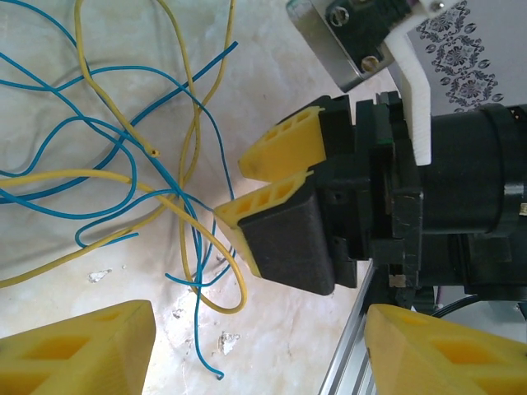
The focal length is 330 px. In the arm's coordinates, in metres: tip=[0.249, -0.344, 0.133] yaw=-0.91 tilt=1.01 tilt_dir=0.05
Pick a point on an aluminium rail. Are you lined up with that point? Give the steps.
Aluminium rail: pixel (350, 362)
Where the gripper would land if lowered vertically: (117, 311)
Offset right in the picture: about 0.216 m
Offset up in the picture: about -0.046 m
Picture right, in the arm's axes = (cos(yaw), sin(yaw)) = (cos(-0.91), sin(-0.91)) = (0.614, -0.790)
Picture up, in the arm's axes = (-sin(yaw), cos(yaw)) = (0.790, 0.614)
Move = offset right * picture right + offset up * picture up = 0.216 * (0.614, -0.790) + (-0.046) * (0.790, 0.614) = (0.096, -0.199) m
Target = tip + move = (0.249, -0.344) + (0.096, -0.199) = (0.345, -0.543) m
Distance to move = sqrt(0.096^2 + (-0.199)^2) = 0.221 m
Lined up (within 0.02 m)? 0.221 >= 0.02, so no
